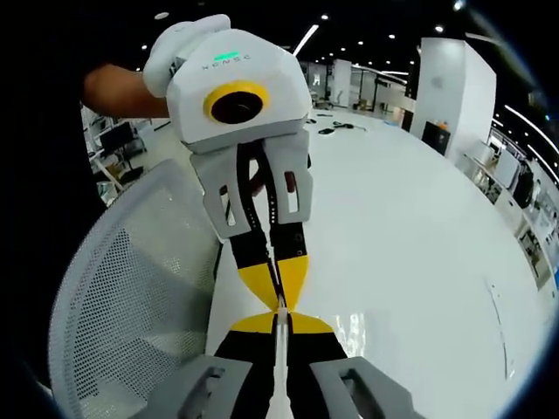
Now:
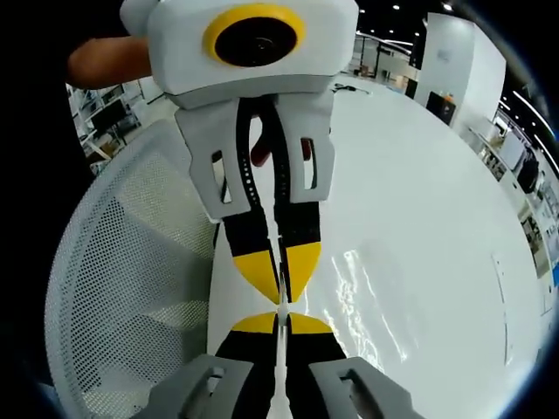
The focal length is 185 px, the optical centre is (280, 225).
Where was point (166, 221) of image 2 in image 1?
[169, 254]
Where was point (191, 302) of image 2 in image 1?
[190, 332]
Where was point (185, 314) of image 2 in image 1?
[185, 343]
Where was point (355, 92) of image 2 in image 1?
[352, 129]
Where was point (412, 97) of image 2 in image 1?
[408, 129]
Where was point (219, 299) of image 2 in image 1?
[218, 330]
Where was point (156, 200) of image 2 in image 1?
[161, 233]
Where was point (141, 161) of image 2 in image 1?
[148, 195]
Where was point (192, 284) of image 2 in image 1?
[192, 314]
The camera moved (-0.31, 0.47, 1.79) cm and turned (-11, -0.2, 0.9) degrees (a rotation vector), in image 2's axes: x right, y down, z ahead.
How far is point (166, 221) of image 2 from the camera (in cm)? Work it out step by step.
Match in image 1: (169, 254)
Lens distortion: too large to triangulate
Depth by eye: about 21.5 cm
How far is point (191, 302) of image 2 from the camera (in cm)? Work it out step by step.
Match in image 1: (190, 332)
Lens distortion: too large to triangulate
Depth by eye: about 20.1 cm
